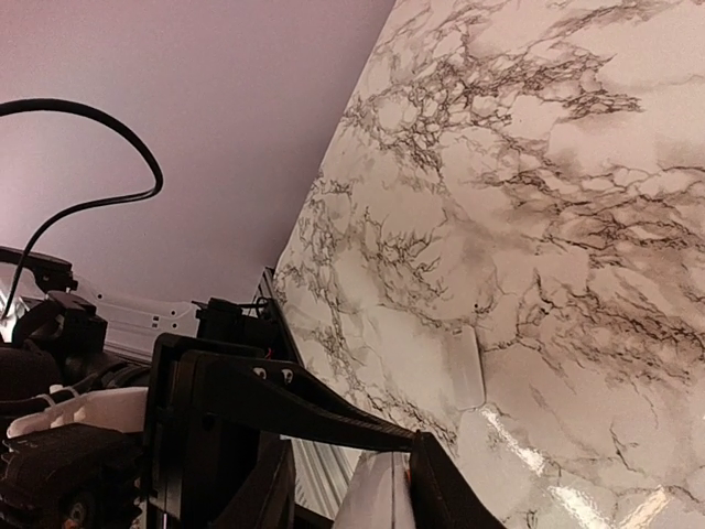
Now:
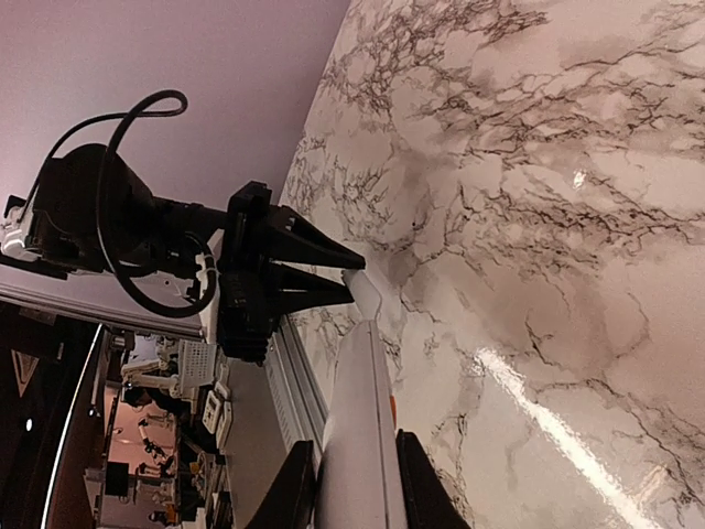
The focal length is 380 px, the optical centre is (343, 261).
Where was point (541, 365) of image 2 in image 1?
[624, 471]
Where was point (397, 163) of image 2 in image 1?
[451, 232]
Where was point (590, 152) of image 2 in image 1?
[689, 266]
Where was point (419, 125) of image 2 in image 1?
[480, 194]
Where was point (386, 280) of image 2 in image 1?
[438, 360]
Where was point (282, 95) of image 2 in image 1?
[298, 129]
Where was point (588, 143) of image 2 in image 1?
[687, 256]
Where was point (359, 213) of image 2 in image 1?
[401, 279]
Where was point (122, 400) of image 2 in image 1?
hidden
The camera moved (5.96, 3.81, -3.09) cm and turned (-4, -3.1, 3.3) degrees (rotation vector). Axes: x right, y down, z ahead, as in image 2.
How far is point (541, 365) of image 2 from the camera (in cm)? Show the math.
Match in image 1: (624, 471)
Lens distortion: too large to triangulate
Estimated depth: about 16.8 cm
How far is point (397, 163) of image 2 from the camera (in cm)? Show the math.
Match in image 1: (451, 232)
Lens distortion: small
With the camera's turn undone = (451, 232) rotated by (4, 3.1, -3.3) degrees = (472, 197)
Parallax in x = 472 - 397 = 75 px
Pixels from centre = 472 - 343 = 129 px
Depth = (focal length * move right - pixels from centre * move ahead) / parallax = (380 * 5.96 - 129 * (-3.09)) / 75 = (2264.8 - (-398.61)) / 75 = 2663.41 / 75 = 35.5 cm
